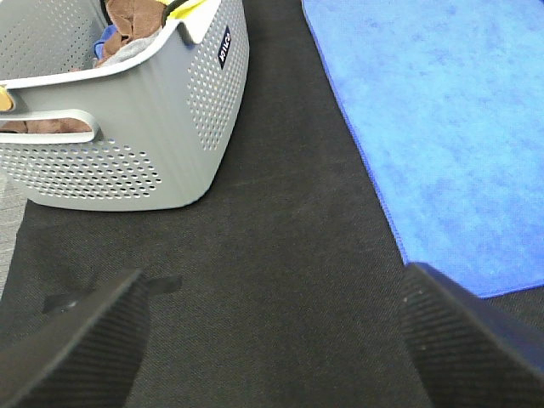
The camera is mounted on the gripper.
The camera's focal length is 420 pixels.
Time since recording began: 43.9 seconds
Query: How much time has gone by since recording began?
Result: 43.9 seconds
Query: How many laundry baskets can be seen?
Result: There is one laundry basket.
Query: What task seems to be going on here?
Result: Someone seems to be taking cloths from a basket and laying them flat, perhaps to fold them.
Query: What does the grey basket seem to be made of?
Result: Perforated plastic
Query: In the actual world, the bare black mat at (280, 256) is how far from point (144, 287)? Answer in centimeters.
Result: 29.2
Query: Please report how much more distance separates the camera from point (355, 70) than from point (336, 365). Answer in centimeters.
Result: 23.3
